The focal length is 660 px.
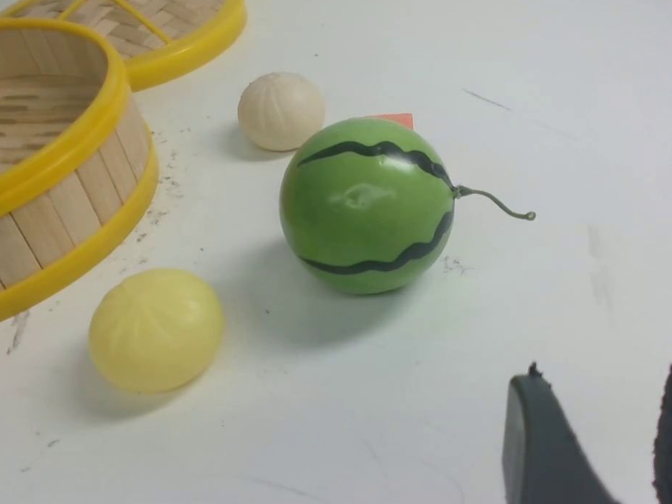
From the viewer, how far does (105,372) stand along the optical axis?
0.264 metres

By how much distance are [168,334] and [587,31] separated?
0.373 meters

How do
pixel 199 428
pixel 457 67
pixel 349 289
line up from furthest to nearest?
pixel 457 67 → pixel 349 289 → pixel 199 428

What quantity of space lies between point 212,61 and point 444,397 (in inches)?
13.62

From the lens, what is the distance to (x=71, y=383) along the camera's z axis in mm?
288

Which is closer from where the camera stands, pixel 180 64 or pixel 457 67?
pixel 457 67

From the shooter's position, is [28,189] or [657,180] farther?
[657,180]

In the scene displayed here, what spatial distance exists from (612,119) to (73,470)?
1.099 feet

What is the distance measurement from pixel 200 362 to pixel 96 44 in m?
0.219

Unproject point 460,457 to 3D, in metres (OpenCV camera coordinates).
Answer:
(0.045, 0.075, 0.240)

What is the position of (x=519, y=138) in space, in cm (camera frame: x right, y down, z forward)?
(10.7, -6.6, 38.4)

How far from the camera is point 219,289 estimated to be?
320mm

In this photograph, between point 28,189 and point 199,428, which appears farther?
point 28,189

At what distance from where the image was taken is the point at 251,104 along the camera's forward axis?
388 mm

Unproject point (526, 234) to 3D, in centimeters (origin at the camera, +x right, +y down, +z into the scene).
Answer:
(9.3, -0.8, 32.3)

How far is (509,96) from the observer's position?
0.419 metres

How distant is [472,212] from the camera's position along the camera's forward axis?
0.340 meters

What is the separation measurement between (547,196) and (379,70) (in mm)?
178

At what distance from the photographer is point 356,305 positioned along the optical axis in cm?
30.0

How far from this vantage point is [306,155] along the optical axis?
0.886ft

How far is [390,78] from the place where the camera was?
45.4 cm

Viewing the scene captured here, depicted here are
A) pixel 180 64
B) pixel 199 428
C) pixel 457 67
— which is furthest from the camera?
pixel 180 64

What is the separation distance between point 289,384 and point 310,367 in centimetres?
1.2
